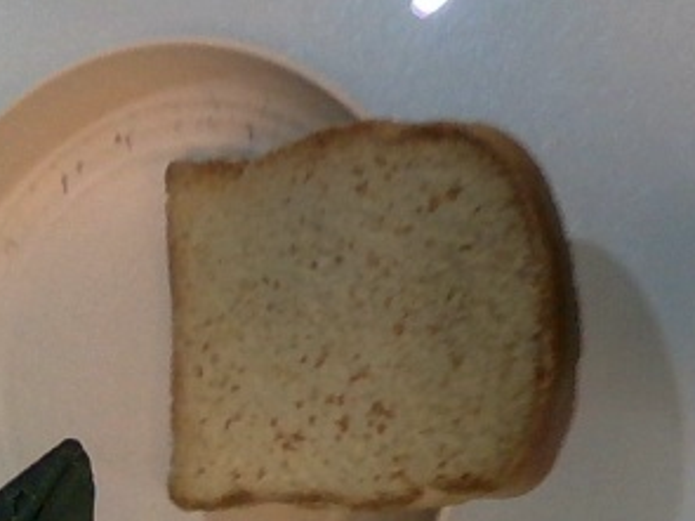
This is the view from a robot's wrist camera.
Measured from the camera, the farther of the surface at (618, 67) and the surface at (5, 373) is the surface at (5, 373).
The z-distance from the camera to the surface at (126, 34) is 36.9 centimeters.
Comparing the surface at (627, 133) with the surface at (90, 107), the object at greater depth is the surface at (90, 107).
